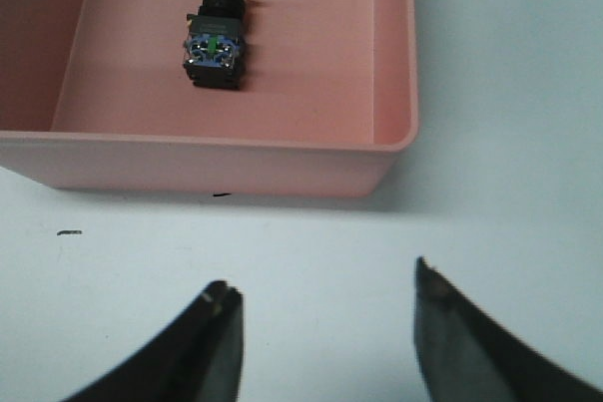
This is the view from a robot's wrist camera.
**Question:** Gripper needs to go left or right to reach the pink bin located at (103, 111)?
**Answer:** left

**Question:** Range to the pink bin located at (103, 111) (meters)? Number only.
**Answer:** 0.341

